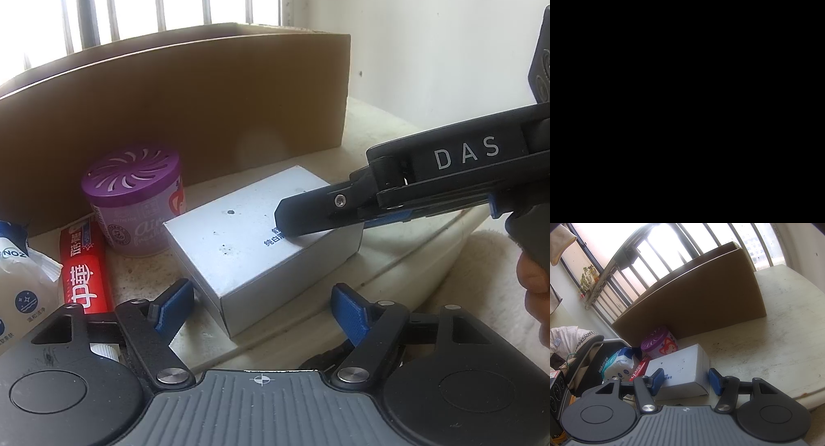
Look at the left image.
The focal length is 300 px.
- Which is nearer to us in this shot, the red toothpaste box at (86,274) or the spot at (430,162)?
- The spot at (430,162)
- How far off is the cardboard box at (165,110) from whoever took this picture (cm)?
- About 18.3 cm
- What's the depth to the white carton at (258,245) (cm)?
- About 12.9 cm
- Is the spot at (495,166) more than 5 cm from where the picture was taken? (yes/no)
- Yes
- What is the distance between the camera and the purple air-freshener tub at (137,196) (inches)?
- About 5.7 in
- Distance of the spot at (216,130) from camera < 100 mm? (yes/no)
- No
